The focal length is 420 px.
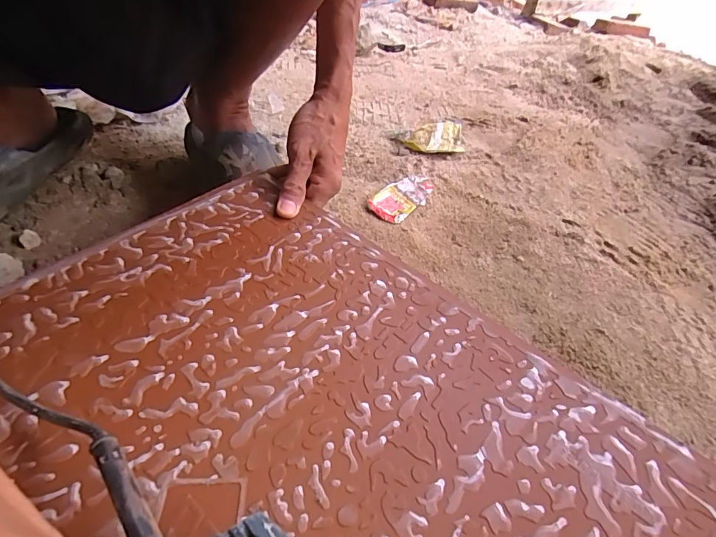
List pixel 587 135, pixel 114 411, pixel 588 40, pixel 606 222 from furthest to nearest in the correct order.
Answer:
pixel 588 40
pixel 587 135
pixel 606 222
pixel 114 411

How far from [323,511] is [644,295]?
1.448ft

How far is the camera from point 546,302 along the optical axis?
0.471 meters

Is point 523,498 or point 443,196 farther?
point 443,196

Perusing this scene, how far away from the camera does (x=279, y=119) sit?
751 mm

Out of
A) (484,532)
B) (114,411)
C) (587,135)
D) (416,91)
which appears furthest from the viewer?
(416,91)

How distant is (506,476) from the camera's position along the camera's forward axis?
26.6 cm

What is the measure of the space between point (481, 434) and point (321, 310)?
0.491ft

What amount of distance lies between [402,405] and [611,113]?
93.8cm

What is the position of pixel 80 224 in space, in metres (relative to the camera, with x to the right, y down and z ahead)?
(-0.352, -0.056, 0.533)

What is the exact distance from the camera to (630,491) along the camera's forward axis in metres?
0.266

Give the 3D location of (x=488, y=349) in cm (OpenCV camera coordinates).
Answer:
(10.3, 6.4, 33.3)

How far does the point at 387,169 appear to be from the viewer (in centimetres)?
64.0

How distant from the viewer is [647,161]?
2.565ft

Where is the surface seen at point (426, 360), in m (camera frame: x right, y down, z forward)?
(0.052, 0.070, 0.320)

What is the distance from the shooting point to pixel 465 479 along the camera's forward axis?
0.858ft

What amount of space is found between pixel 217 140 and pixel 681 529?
0.544m

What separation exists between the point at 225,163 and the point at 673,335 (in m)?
0.537

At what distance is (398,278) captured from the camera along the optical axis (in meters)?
0.377

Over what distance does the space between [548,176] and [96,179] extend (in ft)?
2.151

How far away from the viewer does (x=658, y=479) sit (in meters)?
0.273

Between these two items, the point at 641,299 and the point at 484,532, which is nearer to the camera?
the point at 484,532

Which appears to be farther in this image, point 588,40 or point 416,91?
point 588,40
